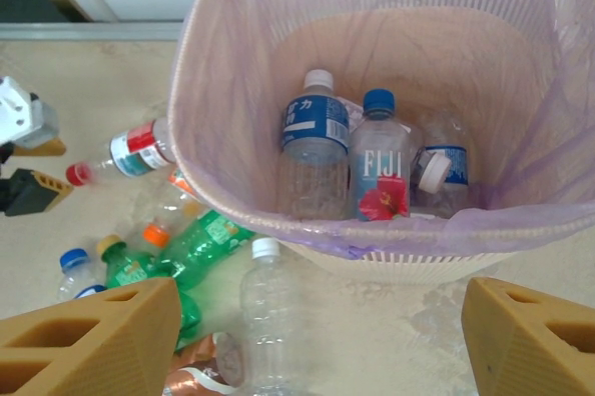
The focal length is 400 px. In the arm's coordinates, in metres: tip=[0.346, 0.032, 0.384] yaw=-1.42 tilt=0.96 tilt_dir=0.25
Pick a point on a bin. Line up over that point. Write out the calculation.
Bin: at (200, 66)
Going straight down, the gripper lands at: (371, 345)
Gap right in the picture ~ -0.086 m
Gap up in the picture ~ 0.146 m
Picture right, in the arm's axes = (cos(yaw), sin(yaw)) = (cos(-1.42), sin(-1.42)) = (0.150, -0.989)
Picture up, in the arm's axes = (-sin(yaw), cos(yaw)) = (0.989, 0.150)
Move = gap right * picture right + gap up * picture up = -0.086 * (0.150, -0.989) + 0.146 * (0.989, 0.150) = (0.131, 0.107) m
Target = tip + move = (0.346, 0.032) + (0.131, 0.107) = (0.477, 0.139) m
Length of the move = sqrt(0.131**2 + 0.107**2) = 0.169 m
Already lined up (within 0.02 m)? 0.169 >= 0.02, so no
